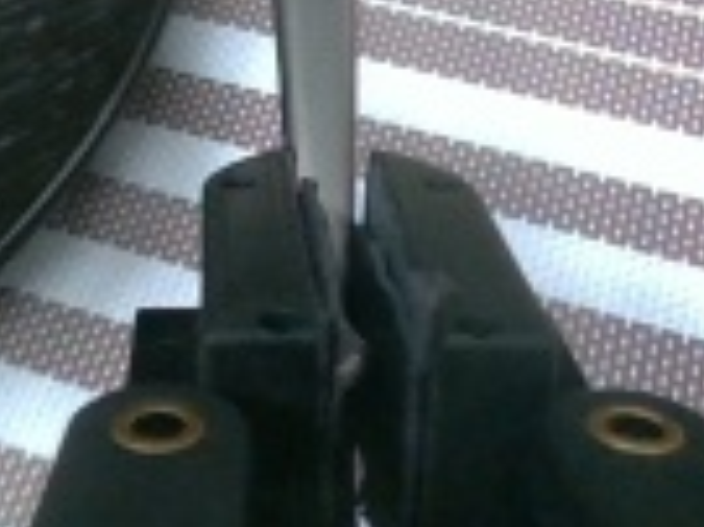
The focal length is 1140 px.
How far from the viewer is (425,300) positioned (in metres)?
0.081

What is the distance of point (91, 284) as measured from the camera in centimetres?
16.9

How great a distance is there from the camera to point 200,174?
7.03 inches

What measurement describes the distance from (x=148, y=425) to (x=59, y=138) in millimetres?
93

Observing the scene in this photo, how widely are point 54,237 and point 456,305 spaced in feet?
0.352

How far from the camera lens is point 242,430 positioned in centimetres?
7.0

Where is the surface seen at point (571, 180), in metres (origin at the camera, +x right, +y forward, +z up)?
(0.033, 0.179, 0.013)

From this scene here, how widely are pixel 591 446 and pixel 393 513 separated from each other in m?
0.017

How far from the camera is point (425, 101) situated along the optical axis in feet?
0.609

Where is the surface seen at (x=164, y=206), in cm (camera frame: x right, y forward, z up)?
(-3.0, 17.6, 0.9)

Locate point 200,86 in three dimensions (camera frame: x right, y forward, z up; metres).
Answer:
(-0.025, 0.186, 0.030)

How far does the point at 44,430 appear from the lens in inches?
6.26

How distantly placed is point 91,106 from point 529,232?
2.68 inches

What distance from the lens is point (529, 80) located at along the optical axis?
0.188 m

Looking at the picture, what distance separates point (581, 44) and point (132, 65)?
3.02 inches

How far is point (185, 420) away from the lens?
0.235 feet

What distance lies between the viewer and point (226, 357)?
76mm
